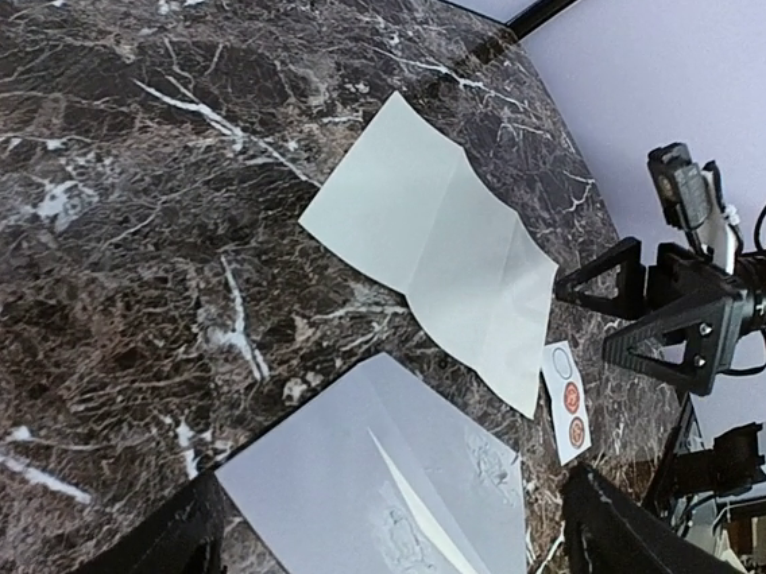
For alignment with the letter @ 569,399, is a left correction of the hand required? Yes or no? no
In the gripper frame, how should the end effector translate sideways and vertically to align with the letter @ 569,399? right: 17.4 cm / down: 20.8 cm
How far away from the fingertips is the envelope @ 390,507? 18.2 cm
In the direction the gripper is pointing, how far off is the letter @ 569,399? 25.3 cm
